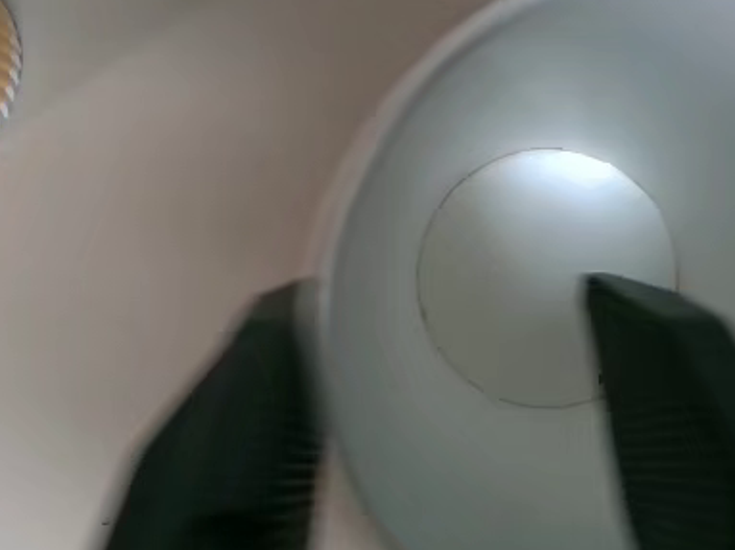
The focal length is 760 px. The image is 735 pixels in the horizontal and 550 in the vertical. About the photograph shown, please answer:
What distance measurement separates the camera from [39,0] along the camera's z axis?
189mm

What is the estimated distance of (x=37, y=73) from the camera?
188 mm

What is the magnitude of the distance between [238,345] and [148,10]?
133mm

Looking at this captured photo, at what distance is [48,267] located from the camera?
18.3cm

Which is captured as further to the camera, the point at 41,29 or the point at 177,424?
the point at 41,29

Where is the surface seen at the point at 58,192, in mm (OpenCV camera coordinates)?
(-76, -20, 185)

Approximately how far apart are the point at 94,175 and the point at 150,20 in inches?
1.60

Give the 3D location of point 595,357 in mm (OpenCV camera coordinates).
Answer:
(29, 10, 95)

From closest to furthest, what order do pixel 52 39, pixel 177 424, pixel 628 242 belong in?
1. pixel 177 424
2. pixel 628 242
3. pixel 52 39

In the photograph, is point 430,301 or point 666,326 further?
point 430,301

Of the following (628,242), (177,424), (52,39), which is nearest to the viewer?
(177,424)

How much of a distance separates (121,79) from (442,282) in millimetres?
97

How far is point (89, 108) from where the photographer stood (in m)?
0.185

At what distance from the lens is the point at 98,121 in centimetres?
18.5

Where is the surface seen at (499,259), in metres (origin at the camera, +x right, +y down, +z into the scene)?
(0.026, -0.003, 0.148)

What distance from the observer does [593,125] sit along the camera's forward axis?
0.141m

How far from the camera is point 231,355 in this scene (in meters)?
0.080

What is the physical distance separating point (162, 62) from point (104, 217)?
40mm

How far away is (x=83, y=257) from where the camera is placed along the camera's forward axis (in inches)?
7.18

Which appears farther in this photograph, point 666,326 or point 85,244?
point 85,244

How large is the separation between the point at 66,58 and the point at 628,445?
16.3cm

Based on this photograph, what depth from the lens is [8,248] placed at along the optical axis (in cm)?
18.5
